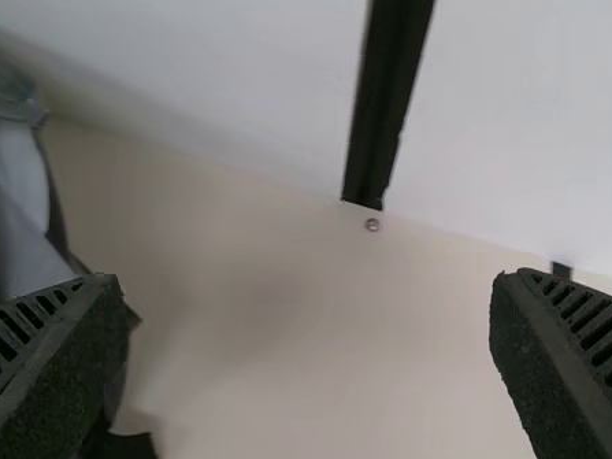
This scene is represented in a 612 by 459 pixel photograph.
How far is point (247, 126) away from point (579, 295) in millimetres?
394

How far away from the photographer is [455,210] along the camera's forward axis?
0.453m

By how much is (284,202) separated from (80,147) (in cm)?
19.7

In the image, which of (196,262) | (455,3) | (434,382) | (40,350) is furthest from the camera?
(196,262)

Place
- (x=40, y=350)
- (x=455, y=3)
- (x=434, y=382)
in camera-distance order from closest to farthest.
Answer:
(x=40, y=350), (x=455, y=3), (x=434, y=382)

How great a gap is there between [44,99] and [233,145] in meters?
0.192

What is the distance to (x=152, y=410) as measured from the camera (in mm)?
361

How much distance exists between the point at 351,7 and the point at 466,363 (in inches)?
10.37

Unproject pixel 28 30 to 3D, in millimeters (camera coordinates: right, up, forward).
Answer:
(-230, 165, 469)

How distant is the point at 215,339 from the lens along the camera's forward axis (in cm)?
39.6

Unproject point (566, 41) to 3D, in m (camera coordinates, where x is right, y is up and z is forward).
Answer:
(0.158, 0.114, 0.320)

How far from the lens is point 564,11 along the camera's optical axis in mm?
307

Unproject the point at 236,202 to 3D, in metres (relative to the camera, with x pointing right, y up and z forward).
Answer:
(-0.061, 0.024, 0.480)

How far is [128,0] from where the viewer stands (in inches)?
16.17

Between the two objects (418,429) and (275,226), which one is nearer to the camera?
(418,429)

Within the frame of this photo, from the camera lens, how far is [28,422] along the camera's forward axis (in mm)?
79

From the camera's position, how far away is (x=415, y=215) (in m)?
0.473

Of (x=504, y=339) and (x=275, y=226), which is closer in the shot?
(x=504, y=339)

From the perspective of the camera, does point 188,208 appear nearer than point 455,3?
No

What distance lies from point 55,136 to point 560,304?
1.696 ft

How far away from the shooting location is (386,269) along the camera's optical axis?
0.443 m

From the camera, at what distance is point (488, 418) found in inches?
14.41
